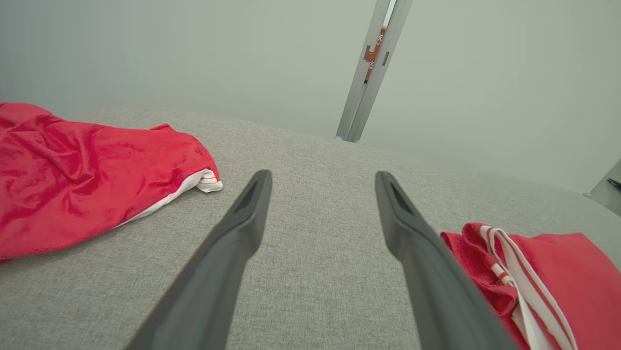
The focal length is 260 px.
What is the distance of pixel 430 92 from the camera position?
2.310ft

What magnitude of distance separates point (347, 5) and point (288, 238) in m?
0.581

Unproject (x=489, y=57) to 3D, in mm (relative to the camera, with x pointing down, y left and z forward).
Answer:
(-310, -471, 654)

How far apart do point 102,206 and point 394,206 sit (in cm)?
24.0

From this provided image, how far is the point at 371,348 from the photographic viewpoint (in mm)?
183

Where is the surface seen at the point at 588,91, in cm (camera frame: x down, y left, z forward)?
(-24.5, -82.3, 70.8)

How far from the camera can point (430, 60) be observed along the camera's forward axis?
658 millimetres

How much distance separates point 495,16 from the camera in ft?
1.969

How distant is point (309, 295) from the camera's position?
0.663 feet

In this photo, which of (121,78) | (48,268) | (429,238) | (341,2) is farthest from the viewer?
(121,78)

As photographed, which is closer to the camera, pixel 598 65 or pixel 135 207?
pixel 135 207

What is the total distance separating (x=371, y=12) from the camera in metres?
0.595

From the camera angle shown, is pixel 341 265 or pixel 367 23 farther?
pixel 367 23

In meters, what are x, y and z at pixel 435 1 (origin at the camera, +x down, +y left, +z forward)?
(-0.410, -0.294, 0.583)

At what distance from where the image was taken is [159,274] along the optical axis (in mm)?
190

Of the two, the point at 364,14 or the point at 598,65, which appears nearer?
the point at 364,14

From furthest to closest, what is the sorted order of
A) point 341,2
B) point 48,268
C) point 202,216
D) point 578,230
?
1. point 341,2
2. point 578,230
3. point 202,216
4. point 48,268

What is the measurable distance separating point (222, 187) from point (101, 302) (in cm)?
13.5

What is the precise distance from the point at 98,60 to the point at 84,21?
9.0cm

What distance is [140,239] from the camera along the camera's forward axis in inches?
8.20

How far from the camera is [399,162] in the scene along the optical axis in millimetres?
428

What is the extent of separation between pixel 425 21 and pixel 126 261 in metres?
0.733

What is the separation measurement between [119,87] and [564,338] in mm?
922
